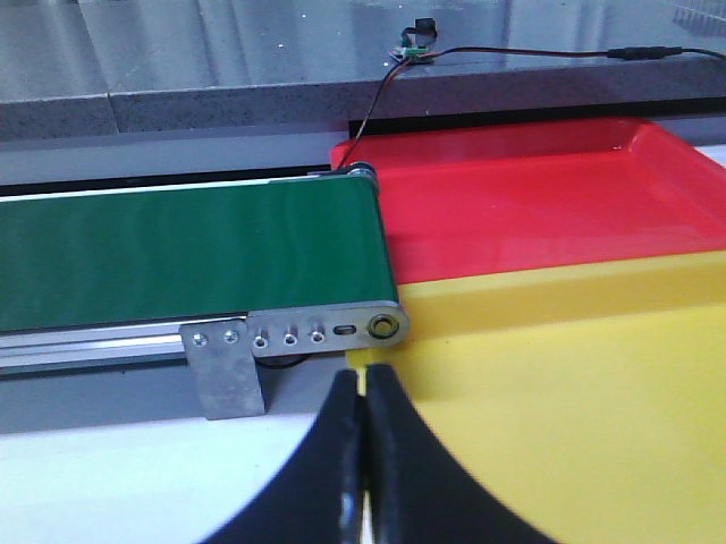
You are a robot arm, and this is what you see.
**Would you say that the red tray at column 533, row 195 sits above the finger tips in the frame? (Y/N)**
Y.

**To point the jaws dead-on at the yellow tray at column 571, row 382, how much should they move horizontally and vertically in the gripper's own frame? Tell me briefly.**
It's 4.6 in to the right and 4.2 in down.

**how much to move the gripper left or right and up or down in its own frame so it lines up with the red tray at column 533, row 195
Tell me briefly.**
Move 6.1 in to the right and 2.2 in down.

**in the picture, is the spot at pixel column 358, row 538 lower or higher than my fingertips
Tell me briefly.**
In the picture, the spot at pixel column 358, row 538 appears lower than the fingertips.

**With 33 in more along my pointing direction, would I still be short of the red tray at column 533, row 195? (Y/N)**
N

